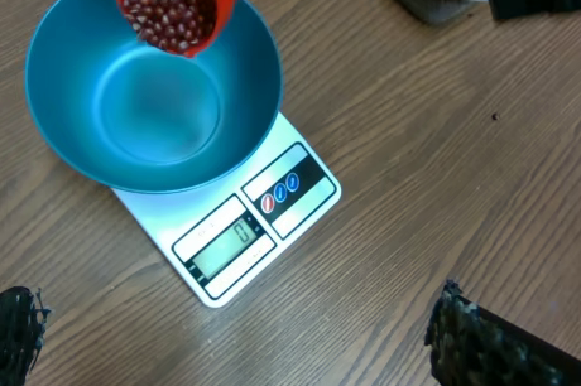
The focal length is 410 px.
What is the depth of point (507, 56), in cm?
44.1
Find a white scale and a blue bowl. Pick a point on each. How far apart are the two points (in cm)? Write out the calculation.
White scale: pixel (221, 227), depth ≈ 32.8 cm
Blue bowl: pixel (154, 119), depth ≈ 32.5 cm
Difference in the image plane ≈ 10.1 cm
Depth difference = 32.8 − 32.5 = 0.3 cm
Straight-line distance = √(difference in the image plane² + depth difference²) = √(10.1² + 0.3²) = 10.1 cm
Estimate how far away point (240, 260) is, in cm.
32.6
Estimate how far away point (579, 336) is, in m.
0.36
